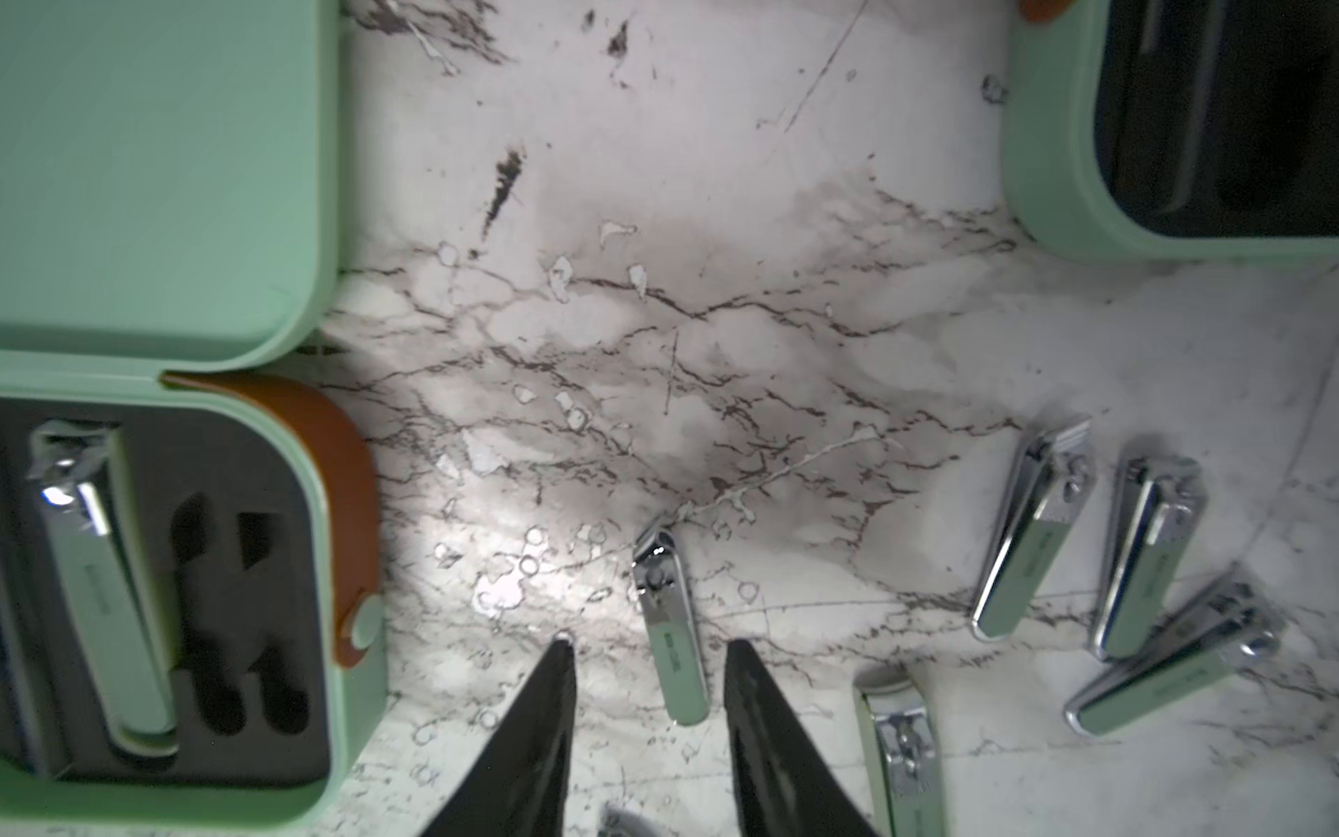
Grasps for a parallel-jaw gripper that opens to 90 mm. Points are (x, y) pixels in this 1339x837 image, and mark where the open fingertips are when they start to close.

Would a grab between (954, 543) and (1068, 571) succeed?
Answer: Yes

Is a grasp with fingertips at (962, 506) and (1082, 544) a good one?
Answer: Yes

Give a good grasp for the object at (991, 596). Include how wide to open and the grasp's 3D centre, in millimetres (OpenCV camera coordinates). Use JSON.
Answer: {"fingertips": [[960, 515], [1080, 541]], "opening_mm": 34, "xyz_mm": [97, 30, 124]}

